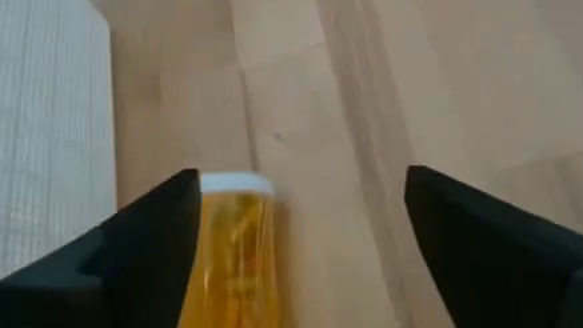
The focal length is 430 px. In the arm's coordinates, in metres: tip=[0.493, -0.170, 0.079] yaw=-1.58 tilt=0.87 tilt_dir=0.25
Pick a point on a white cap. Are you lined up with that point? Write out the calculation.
White cap: pixel (239, 180)
Where the gripper would land, going straight down: (342, 238)
Error right in the picture ≈ -0.036 m
Error up in the picture ≈ 0.021 m
Picture right, in the arm's axes = (cos(yaw), sin(yaw)) = (cos(-1.58), sin(-1.58)) = (-0.009, -1.000)
Picture up, in the arm's axes = (-sin(yaw), cos(yaw)) = (1.000, -0.009)
Move = error right × picture right + error up × picture up = -0.036 × (-0.009, -1.000) + 0.021 × (1.000, -0.009) = (0.021, 0.036) m
New position = tip + move = (0.493, -0.170) + (0.021, 0.036) = (0.514, -0.134) m
Distance to move = √(0.021² + 0.036²) = 0.042 m
Lined up (within 0.02 m)? 0.042 ≥ 0.02, so no
